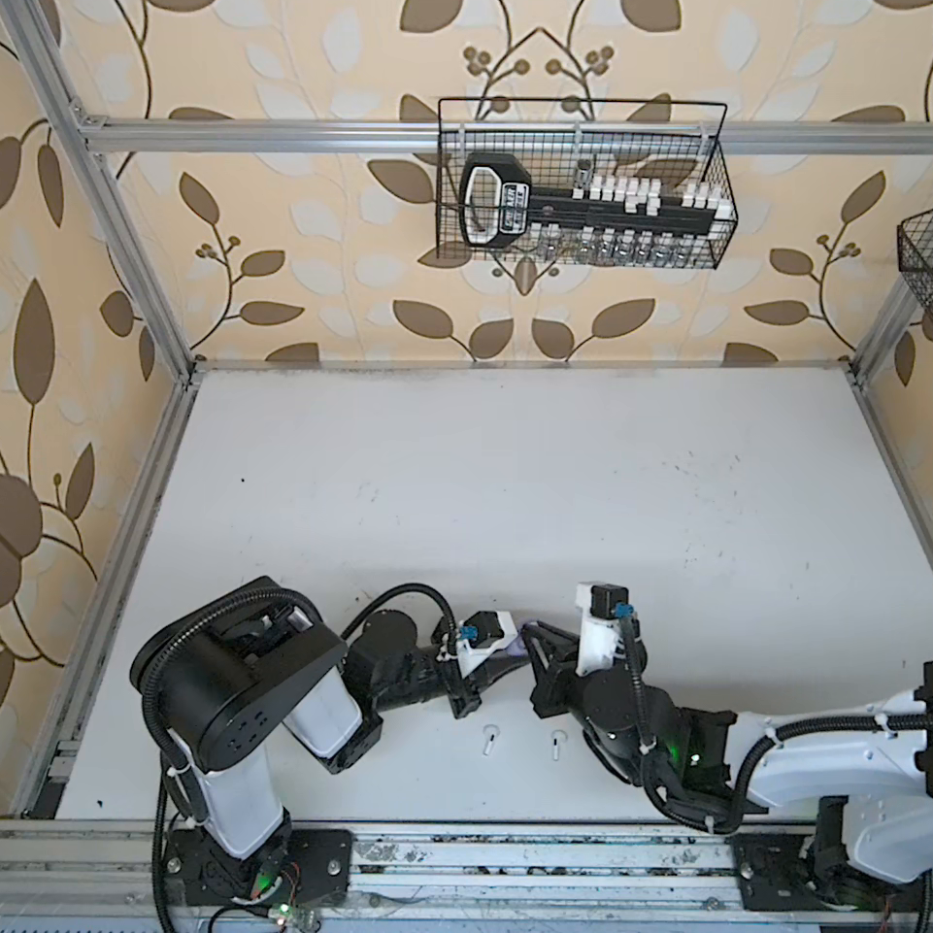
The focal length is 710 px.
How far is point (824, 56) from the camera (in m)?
0.870
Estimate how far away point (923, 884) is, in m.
0.746
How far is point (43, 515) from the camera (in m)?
0.895
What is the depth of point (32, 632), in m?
0.871
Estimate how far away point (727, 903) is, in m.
0.737
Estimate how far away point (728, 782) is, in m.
0.588
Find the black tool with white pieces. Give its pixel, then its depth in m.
(501, 202), 0.847 m
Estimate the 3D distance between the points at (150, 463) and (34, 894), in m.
0.607
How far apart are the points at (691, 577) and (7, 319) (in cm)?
91.6
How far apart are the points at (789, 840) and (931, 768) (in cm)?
38.7
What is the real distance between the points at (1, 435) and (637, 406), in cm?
89.3
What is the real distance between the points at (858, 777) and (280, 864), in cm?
51.8
